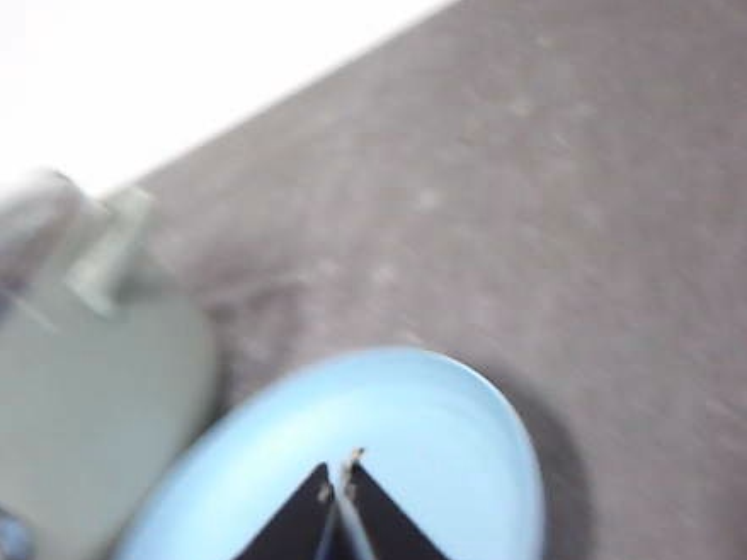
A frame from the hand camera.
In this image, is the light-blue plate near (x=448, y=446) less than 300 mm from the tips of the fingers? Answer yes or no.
yes
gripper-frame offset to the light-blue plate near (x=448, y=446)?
right 45 mm, down 82 mm, forward 157 mm
